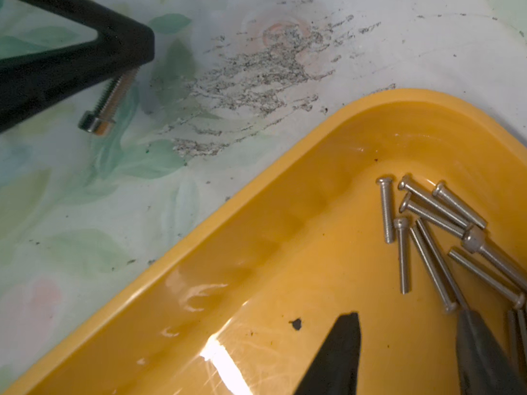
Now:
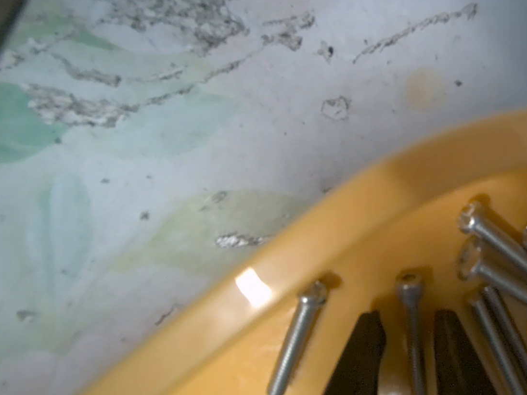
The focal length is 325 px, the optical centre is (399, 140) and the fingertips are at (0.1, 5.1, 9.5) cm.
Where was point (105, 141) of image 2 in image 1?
[210, 162]
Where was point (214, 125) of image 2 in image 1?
[268, 149]
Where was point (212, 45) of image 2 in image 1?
[268, 113]
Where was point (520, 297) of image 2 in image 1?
[433, 221]
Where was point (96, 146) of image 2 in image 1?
[206, 165]
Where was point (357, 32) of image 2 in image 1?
[339, 100]
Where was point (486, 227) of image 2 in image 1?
[411, 186]
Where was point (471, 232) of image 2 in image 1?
[404, 189]
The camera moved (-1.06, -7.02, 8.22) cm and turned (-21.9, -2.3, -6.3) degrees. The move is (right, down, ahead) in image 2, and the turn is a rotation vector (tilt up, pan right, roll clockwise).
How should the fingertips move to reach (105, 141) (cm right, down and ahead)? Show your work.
In image 1: (210, 162)
Lens distortion: small
Without the rotation = (210, 162) rotated by (21.9, 2.3, 6.3) degrees = (222, 14)
Shift in y = 14 − 141 = -127 px
Pixels from centre = 14 − 140 = -126 px
Depth = (focal length × move down − pixels from centre × move ahead) / shift = (325 × (-7.02) − (-126) × 8.22) / (-127) = (-2281.5 − (-1035.72)) / (-127) = -1245.78 / (-127) = 9.8 cm
Right of the camera = (x − centre x) × depth / focal length = (105 − 399) × 9.8 / 325 = -8.9 cm
Down from the camera = (y − centre y) × depth / focal length = (141 − 140) × 9.8 / 325 = 0.0 cm
Offset = (right, down, depth) − fingertips = (-8.9, 0.0, 9.8) − (0.1, 5.1, 9.5) = (-9.0, -5.1, 0.3) cm
Between the fingers? no
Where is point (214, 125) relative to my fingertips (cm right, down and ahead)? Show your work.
In image 1: (268, 149)
Lens distortion: small
Without the rotation = (268, 149) rotated by (21.9, 2.3, 6.3) degrees = (281, 6)
Shift in y = 6 − 125 = -119 px
Pixels from centre = 6 − 140 = -134 px
Depth = (focal length × move down − pixels from centre × move ahead) / shift = (325 × (-7.02) − (-134) × 8.22) / (-119) = (-2281.5 − (-1101.48)) / (-119) = -1180.02 / (-119) = 9.9 cm
Right of the camera = (x − centre x) × depth / focal length = (214 − 399) × 9.9 / 325 = -5.6 cm
Down from the camera = (y − centre y) × depth / focal length = (125 − 140) × 9.9 / 325 = -0.5 cm
Offset = (right, down, depth) − fingertips = (-5.6, -0.5, 9.9) − (0.1, 5.1, 9.5) = (-5.7, -5.6, 0.4) cm
Between the fingers? no
